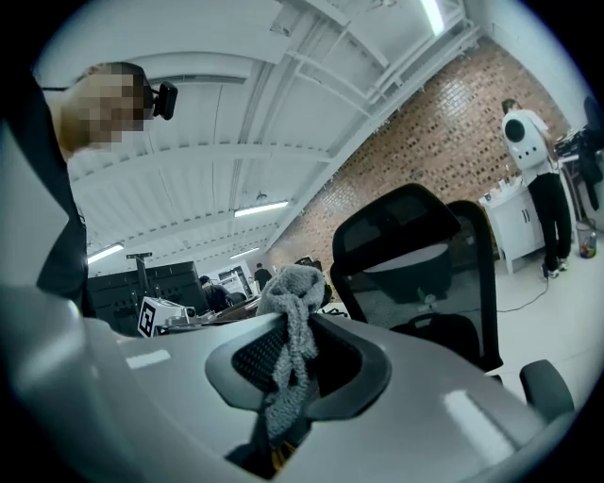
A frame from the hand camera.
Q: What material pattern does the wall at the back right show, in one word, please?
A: Brick
Q: The cloth at pixel (x=296, y=326) to pixel (x=360, y=191), how far, in feet? Use a full sentence.
A: Measured in 3D, the distance from the cloth at pixel (x=296, y=326) to pixel (x=360, y=191) is 8.8 feet.
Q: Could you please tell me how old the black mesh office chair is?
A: I'm sorry, but the chair's age can't be determined from the photo.
Q: How much farther than the cloth at pixel (x=296, y=326) is pixel (x=398, y=141) from the camera, in feet? Use a full sentence.
A: From the viewpoint, pixel (x=398, y=141) is farther than the cloth at pixel (x=296, y=326) by approximately 5.0 feet.
Q: What's nearer the camera in this picture, pixel (x=311, y=166) or pixel (x=190, y=171)? Use a full sentence.
A: The nearer to the camera, of pixel (x=311, y=166) and pixel (x=190, y=171), is pixel (x=190, y=171).
Q: Find the distance between pixel (x=336, y=254) and the camera. In feet, please. Use a full sentence.
A: Measured from the camera, pixel (x=336, y=254) is 1.5 feet away.
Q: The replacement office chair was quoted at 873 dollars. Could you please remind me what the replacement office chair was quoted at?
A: It was 873 dollars.
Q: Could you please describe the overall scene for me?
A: This is a wide fisheye view of a bright indoor workspace with a white ceiling, strip lights and a brick wall. A grey piece of fabric is in the centre foreground, with a black mesh office chair just beyond it. A person with a blurred face leans in on the left, and another person stands near a white cabinet on the right.
